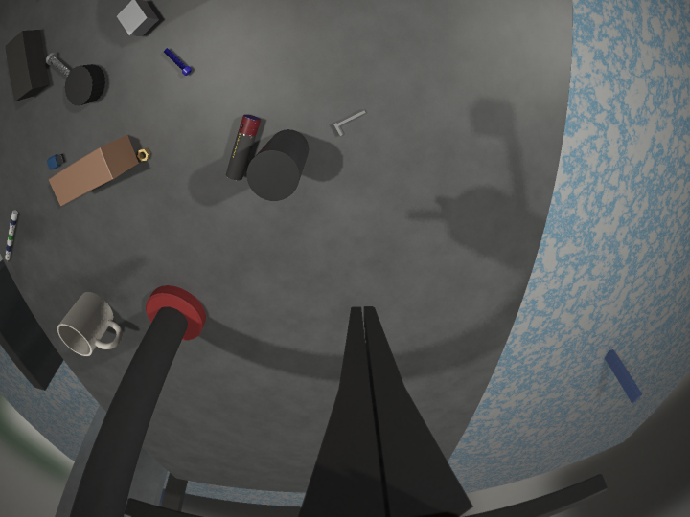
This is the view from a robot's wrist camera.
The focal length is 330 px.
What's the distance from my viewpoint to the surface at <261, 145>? 307mm
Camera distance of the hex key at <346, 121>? 293mm
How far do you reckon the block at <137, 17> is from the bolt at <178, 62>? 67mm
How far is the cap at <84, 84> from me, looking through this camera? 231mm
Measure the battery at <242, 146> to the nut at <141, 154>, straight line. 128mm
